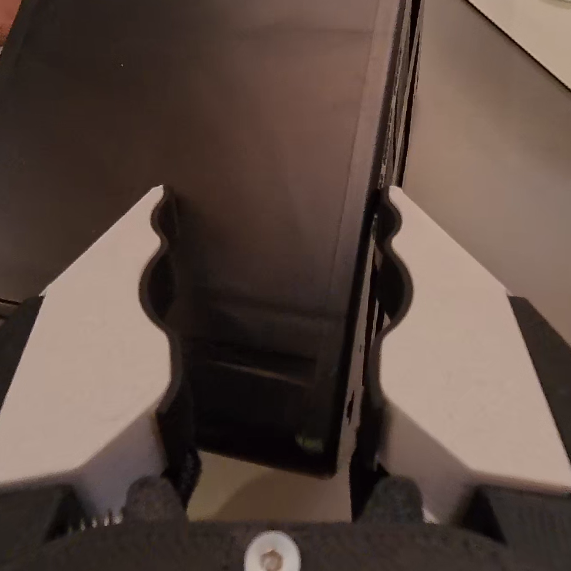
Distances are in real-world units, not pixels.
straight-line distance point (95, 113) to point (515, 360): 15 cm.
straight-line distance point (138, 42) to point (120, 150): 4 cm.
straight-line distance point (6, 57) to point (219, 229): 12 cm.
point (515, 360)/point (219, 229) farther from lens: Point (219, 229).
depth reading for point (120, 150): 15 cm.
